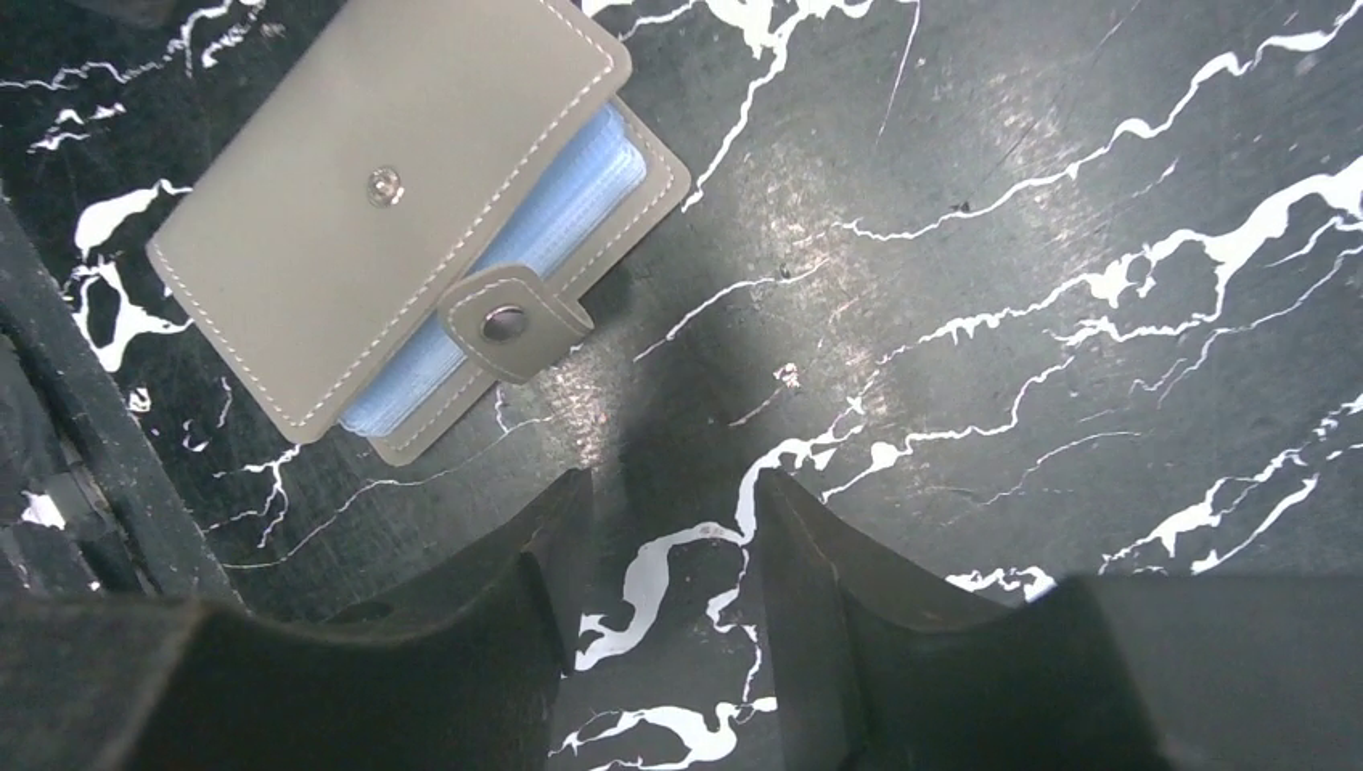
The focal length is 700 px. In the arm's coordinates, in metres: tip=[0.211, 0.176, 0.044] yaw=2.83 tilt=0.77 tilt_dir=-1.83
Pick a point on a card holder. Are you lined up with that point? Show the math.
Card holder: at (381, 252)
Where the gripper would land if lowered straight down: (679, 454)
Gap right in the image ≈ -0.057 m
Gap up in the image ≈ 0.048 m
Image right, in the arm's axes = (cos(yaw), sin(yaw)) = (cos(2.83), sin(2.83)) = (-0.952, 0.307)
Image up, in the arm's axes = (-sin(yaw), cos(yaw)) = (-0.307, -0.952)
Move = gap right × image right + gap up × image up = -0.057 × (-0.952, 0.307) + 0.048 × (-0.307, -0.952) = (0.040, -0.063) m
Goal = tip + move = (0.211, 0.176) + (0.040, -0.063) = (0.251, 0.113) m
Distance to move = √(0.040² + (-0.063)²) = 0.075 m
Lined up (within 0.02 m)? 0.075 ≥ 0.02, so no
